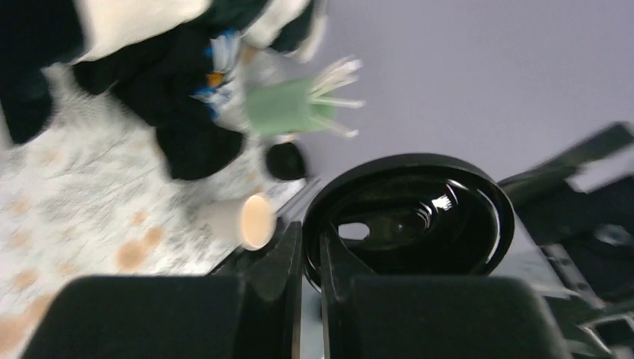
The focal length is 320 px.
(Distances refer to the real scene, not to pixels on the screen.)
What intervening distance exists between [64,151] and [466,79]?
73.0 cm

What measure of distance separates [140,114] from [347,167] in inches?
22.90

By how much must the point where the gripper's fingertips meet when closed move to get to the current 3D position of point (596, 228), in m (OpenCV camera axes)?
(0.219, 0.017, 0.099)

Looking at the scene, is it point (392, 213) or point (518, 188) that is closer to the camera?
point (392, 213)

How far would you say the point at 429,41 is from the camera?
27.53 inches

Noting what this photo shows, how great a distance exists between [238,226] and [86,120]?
239 millimetres

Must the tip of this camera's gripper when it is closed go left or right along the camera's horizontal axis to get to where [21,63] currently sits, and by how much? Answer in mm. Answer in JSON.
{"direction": "left", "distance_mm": 253}

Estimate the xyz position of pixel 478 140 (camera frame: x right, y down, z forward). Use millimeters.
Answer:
(371, -98, 743)

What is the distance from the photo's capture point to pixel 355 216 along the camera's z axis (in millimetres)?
141

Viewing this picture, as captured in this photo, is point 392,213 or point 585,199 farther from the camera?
point 585,199

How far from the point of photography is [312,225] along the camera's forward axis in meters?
0.134

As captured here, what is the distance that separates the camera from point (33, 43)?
0.268 meters

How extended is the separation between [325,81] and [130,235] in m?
0.402

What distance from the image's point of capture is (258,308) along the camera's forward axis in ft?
0.146

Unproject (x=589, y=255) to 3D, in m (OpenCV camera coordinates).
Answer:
(0.214, 0.057, 0.251)

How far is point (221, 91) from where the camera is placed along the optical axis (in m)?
0.593

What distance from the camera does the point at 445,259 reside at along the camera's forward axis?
0.497ft

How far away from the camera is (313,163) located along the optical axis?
94.8cm

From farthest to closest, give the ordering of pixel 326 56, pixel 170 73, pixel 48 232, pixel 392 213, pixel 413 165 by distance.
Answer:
pixel 326 56 → pixel 170 73 → pixel 48 232 → pixel 392 213 → pixel 413 165

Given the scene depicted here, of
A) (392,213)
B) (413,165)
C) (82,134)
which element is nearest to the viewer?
(413,165)

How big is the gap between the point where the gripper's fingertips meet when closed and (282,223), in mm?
642

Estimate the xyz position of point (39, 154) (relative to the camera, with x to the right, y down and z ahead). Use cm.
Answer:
(-31.0, -3.2, 35.3)

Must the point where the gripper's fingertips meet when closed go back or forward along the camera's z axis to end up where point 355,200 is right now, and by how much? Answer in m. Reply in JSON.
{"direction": "back", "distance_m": 0.018}

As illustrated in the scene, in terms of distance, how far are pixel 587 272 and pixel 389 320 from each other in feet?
0.992

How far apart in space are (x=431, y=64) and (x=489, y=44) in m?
0.119

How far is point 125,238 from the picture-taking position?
0.437m

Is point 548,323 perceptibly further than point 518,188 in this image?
No
